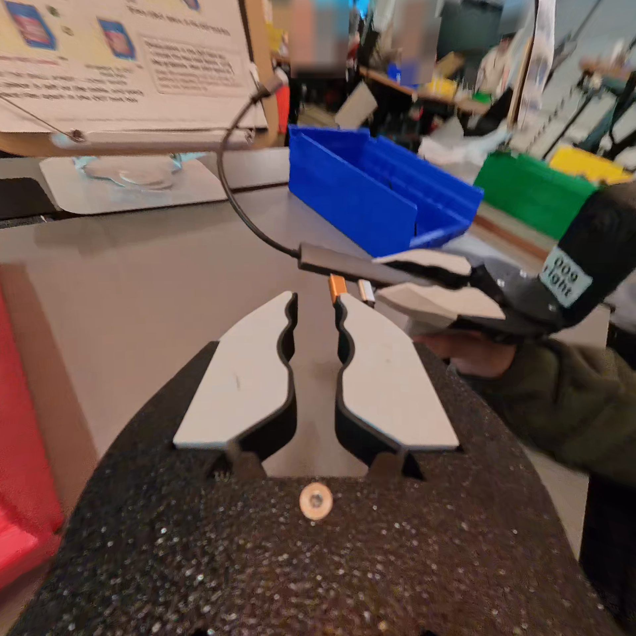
Seen from the camera, the surface at 302,238 lies at a depth of 0.418 metres.
A string stretched from the surface at 37,166 to the surface at 413,314 would measure 0.549 metres.
The surface at 413,314 sits 0.186 metres from the camera.
Between the surface at 505,72 and the surface at 37,166, the one that comes first in depth is the surface at 37,166.
